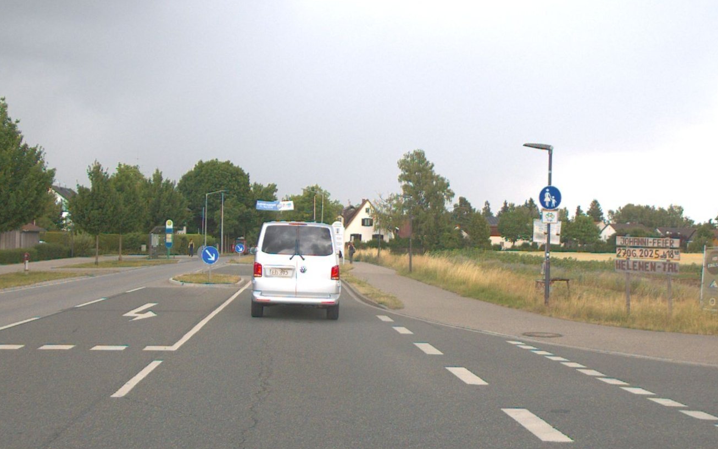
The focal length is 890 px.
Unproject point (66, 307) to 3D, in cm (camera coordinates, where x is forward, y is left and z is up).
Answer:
(2038, 684, -184)

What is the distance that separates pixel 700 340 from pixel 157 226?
63.1 m

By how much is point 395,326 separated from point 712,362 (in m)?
5.87

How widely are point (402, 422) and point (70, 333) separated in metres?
8.61

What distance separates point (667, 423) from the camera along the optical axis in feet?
26.3

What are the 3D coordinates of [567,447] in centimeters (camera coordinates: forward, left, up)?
(686, -160, -163)

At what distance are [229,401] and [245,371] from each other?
1957mm

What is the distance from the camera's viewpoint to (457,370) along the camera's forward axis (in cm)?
1118

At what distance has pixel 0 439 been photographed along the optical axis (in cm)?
667

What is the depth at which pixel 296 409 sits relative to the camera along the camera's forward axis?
26.7ft

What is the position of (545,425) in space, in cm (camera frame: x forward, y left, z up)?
(765, -159, -164)

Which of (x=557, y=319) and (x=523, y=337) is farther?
(x=557, y=319)

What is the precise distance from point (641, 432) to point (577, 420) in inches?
24.3

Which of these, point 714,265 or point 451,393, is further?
point 714,265

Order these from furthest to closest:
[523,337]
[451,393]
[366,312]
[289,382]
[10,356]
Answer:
[366,312], [523,337], [10,356], [289,382], [451,393]

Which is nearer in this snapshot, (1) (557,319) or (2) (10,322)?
(2) (10,322)

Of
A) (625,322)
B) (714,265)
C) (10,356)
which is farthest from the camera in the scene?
(714,265)

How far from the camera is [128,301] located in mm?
22365

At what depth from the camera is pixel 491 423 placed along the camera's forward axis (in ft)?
25.5

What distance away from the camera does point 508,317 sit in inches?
814

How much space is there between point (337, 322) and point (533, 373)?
23.6 feet

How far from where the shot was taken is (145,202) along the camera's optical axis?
65.7 metres

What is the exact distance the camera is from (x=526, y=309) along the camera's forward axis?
2334 centimetres
